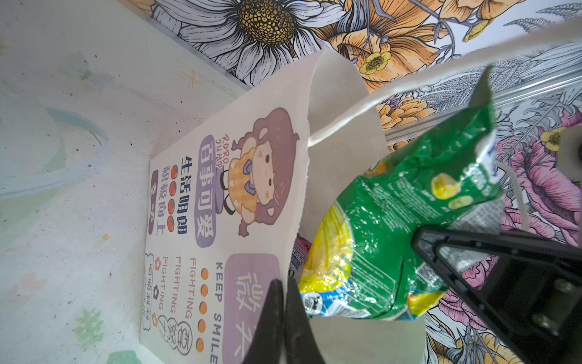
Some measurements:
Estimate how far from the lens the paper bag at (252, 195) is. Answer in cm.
12.1
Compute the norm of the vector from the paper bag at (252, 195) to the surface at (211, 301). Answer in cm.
7.9
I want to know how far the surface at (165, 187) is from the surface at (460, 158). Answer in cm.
25.4
